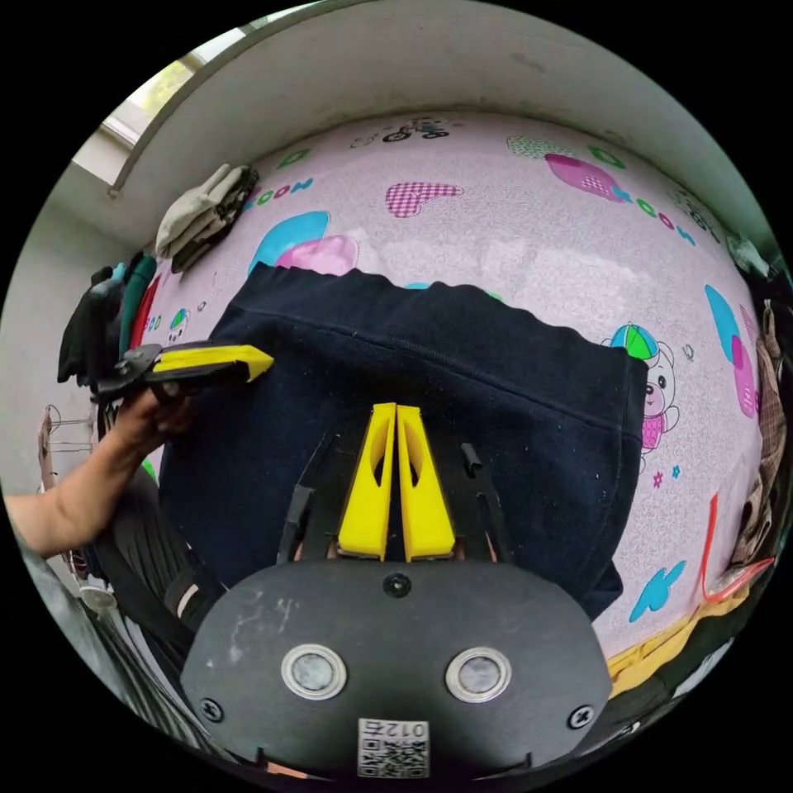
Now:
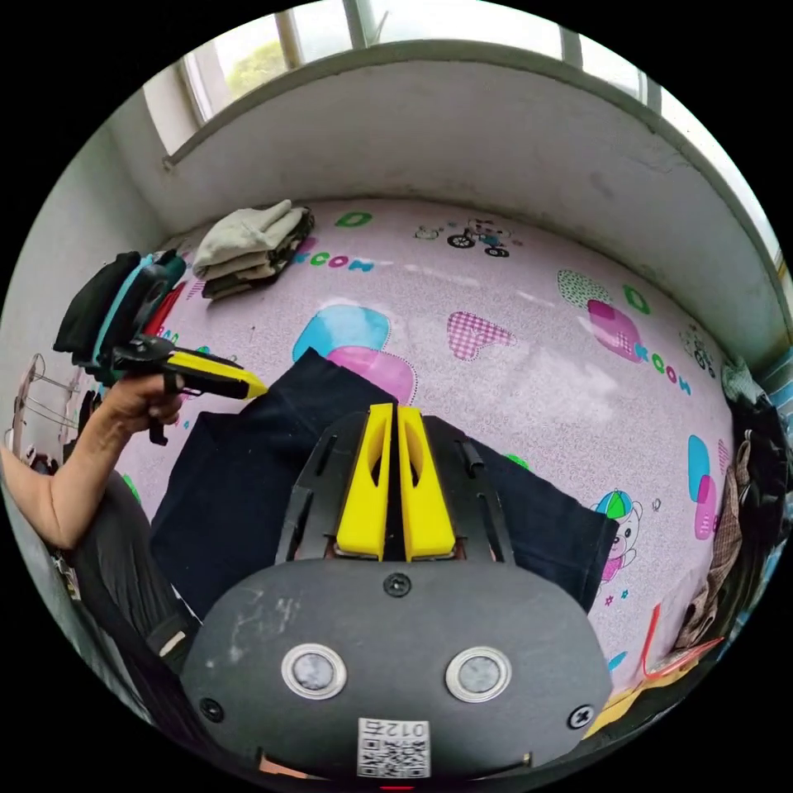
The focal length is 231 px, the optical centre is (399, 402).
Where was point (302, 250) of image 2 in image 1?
[250, 198]
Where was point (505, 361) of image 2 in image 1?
[453, 209]
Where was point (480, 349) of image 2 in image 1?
[423, 205]
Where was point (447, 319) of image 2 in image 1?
[385, 192]
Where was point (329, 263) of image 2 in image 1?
[274, 197]
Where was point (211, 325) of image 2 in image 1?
[184, 290]
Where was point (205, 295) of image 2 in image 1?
[174, 270]
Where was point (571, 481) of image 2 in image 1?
[565, 310]
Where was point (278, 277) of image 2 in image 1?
[232, 227]
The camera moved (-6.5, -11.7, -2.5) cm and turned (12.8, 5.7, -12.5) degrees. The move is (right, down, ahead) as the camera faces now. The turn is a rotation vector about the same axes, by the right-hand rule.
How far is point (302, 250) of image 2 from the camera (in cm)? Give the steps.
Same point in image 1: (250, 198)
Lens distortion: too large to triangulate
Estimated depth ≈ 47.5 cm
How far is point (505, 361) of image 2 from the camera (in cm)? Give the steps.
Same point in image 1: (453, 209)
Lens distortion: too large to triangulate
Estimated depth ≈ 31.8 cm
